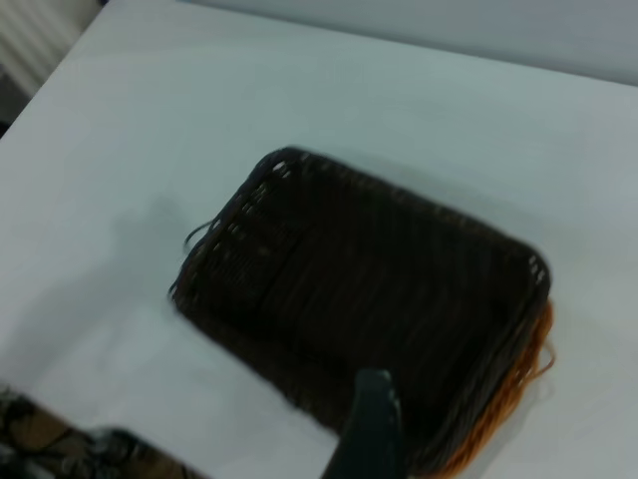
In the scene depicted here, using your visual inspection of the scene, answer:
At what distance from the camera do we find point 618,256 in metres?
0.61

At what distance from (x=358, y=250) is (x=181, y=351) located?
235 mm

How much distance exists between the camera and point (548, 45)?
0.75 meters

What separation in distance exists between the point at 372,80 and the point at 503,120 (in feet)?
0.62

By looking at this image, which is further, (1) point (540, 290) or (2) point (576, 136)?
(2) point (576, 136)

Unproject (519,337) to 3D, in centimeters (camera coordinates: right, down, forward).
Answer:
(15.5, 7.0, 45.8)

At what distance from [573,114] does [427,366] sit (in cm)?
35.7

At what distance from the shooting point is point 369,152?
2.512 feet

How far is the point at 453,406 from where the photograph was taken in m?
0.44

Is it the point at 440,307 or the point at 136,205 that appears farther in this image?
the point at 136,205

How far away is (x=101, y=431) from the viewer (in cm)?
68.4

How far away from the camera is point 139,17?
1033 mm

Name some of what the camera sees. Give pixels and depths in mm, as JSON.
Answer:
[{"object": "black basket", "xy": [359, 319], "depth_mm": 631}]

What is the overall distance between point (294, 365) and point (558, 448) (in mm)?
257

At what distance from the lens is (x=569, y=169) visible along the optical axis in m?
0.68

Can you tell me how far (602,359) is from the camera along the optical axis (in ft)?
1.87

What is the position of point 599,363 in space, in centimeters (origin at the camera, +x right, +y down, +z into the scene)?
(26.6, 11.1, 56.9)
